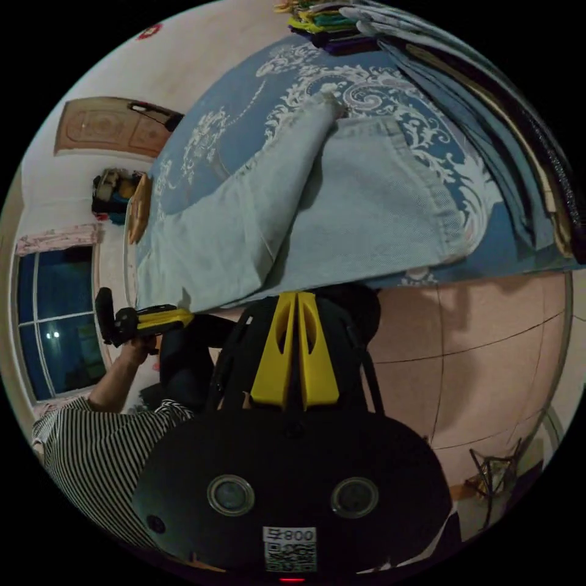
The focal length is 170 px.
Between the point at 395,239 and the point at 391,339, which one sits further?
the point at 391,339

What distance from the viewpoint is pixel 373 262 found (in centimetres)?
20.2

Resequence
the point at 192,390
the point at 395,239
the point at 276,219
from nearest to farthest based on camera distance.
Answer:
1. the point at 395,239
2. the point at 276,219
3. the point at 192,390

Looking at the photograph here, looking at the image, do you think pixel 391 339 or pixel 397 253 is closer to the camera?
pixel 397 253

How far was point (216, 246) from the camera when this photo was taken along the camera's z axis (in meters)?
0.354

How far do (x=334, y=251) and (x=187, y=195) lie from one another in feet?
1.803

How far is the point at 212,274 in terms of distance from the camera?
377mm

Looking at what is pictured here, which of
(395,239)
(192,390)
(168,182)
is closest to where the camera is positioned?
(395,239)

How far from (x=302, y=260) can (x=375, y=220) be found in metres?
0.117

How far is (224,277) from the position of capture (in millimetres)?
354

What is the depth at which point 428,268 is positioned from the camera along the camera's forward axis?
0.606 feet

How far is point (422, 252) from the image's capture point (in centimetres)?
16.7

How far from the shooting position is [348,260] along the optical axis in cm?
21.8

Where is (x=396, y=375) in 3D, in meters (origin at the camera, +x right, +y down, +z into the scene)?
(0.534, 0.391, 0.754)

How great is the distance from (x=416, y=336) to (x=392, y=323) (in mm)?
138

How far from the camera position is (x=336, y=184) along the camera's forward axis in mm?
202

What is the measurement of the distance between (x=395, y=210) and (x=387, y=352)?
791 millimetres

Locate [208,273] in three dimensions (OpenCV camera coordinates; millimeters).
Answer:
(-209, -67, 384)

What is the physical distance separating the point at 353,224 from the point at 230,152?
15.14 inches

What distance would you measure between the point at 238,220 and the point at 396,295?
743 mm

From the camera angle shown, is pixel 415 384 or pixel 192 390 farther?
pixel 415 384

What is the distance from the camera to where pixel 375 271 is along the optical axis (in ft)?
0.667

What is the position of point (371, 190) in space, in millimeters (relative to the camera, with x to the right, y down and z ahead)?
(97, -139, 178)
